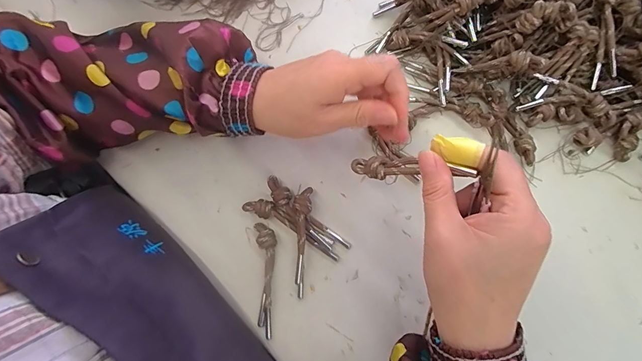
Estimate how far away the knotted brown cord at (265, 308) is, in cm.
28.2
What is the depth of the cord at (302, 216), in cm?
28.6
